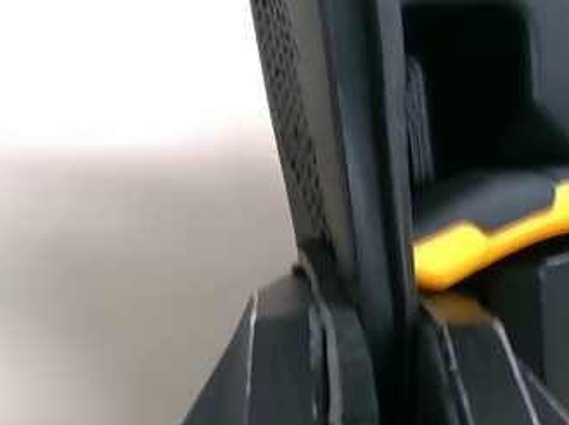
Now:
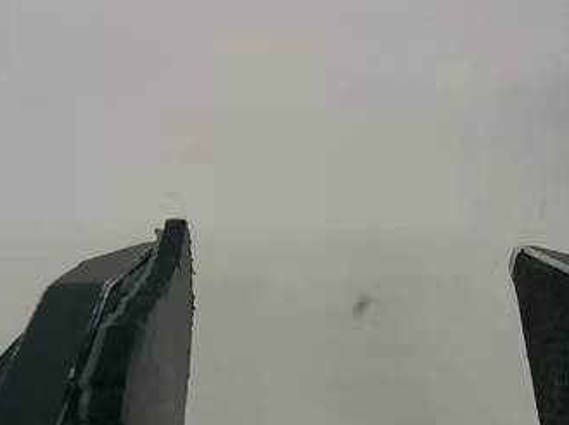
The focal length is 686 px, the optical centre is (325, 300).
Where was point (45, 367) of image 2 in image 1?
on the gripper
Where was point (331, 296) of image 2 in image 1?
out of view
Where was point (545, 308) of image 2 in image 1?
on the gripper
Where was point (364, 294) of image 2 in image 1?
out of view
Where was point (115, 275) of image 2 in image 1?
on the gripper
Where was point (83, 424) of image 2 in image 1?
on the gripper
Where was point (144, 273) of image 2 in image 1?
on the gripper
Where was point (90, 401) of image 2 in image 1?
on the gripper
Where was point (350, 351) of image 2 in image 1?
out of view
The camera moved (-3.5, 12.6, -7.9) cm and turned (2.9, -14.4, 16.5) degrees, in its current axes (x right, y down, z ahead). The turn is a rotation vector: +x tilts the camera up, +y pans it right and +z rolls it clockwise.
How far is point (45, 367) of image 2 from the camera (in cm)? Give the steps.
In image 1: it moves with the camera, so can't triangulate
Estimated depth ≈ 6.2 cm
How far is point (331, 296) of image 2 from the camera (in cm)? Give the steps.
In image 1: out of view, so can't triangulate
Estimated depth ≈ 12.7 cm
